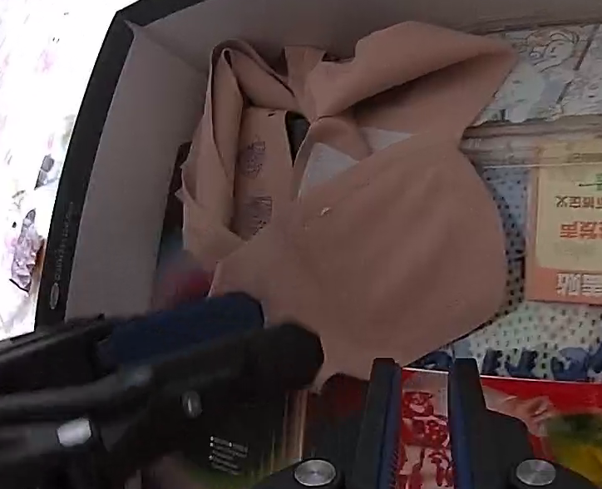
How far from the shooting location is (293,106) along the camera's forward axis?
21.6cm

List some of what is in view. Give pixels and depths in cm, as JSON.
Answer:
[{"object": "red packet", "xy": [595, 404], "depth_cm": 12.5}, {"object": "beige garment", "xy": [395, 238], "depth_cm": 16.3}]

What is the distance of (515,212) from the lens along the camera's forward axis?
0.150m

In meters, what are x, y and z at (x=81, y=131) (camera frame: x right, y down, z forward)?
(-0.103, -0.050, 0.217)

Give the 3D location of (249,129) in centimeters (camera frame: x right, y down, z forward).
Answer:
(-2.4, -5.1, 22.5)

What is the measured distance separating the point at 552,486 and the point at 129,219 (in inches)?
8.59

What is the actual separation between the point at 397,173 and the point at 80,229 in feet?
0.472

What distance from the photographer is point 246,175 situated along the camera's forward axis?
22.1 centimetres

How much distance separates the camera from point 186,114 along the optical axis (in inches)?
10.27

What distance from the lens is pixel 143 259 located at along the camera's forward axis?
0.808ft

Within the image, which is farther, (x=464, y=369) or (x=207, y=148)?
(x=207, y=148)

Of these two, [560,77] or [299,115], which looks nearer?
[560,77]

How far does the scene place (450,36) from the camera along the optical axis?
165 millimetres

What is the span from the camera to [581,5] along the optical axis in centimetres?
15.3

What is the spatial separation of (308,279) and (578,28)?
0.131 m

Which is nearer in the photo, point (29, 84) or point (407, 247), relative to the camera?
point (407, 247)

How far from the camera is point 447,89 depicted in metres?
0.171

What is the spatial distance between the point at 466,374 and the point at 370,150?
10.1cm
